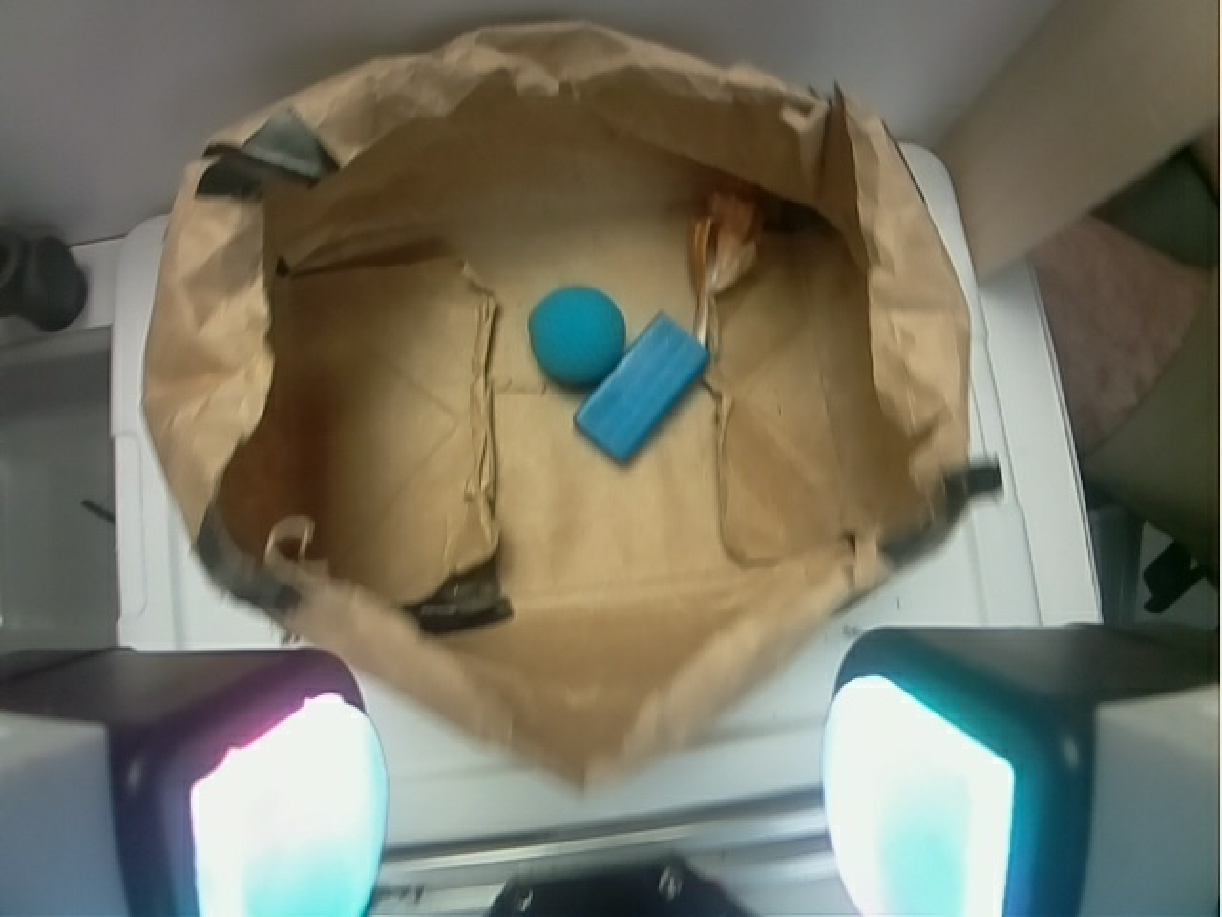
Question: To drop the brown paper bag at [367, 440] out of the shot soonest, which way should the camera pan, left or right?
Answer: right

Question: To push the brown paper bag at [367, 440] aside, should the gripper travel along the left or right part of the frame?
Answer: left

